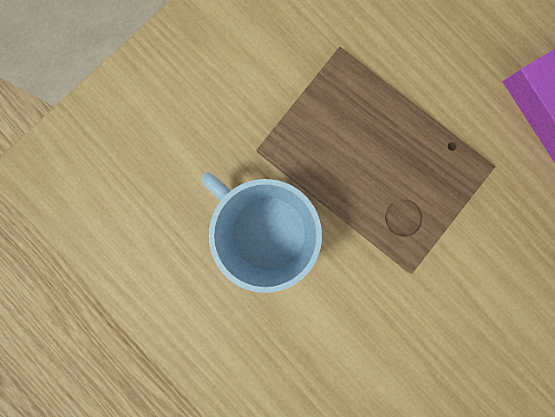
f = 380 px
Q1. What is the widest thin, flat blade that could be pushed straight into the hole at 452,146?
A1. 8 mm

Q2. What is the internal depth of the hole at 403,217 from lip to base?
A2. 6 mm

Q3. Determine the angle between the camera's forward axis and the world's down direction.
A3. 3°

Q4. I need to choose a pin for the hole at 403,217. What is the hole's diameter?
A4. 31 mm

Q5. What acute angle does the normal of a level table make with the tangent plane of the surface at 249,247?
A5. 90°

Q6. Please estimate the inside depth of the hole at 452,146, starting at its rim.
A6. 10 mm

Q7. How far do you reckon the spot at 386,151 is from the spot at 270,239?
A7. 124 mm

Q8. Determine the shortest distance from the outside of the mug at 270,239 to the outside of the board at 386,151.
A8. 14 mm

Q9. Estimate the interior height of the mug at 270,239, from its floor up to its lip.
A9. 73 mm

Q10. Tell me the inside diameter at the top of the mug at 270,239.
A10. 69 mm

